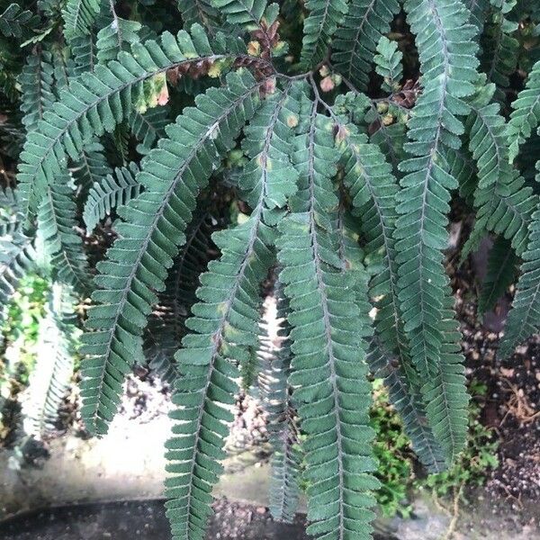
Work out how far the fern frond seen at column 328, row 347 is from the camera's viewpoint. Roughly is fine.
about 0.43 m
Please verify whether the lens is less than 0.29 m from the spot at column 337, row 40.
no
What depth does the camera see the spot at column 418, row 236 at? Roughly is fine.
about 0.47 m
0.2 m — is the spot at column 406, row 296 closer than that to the camera?
no
Kindly provide the distance between the fern frond seen at column 328, row 347 and the spot at column 337, row 40. Roughly is fine.
about 0.22 m
i need the depth for the spot at column 294, row 11
Roughly is fine.
about 0.57 m
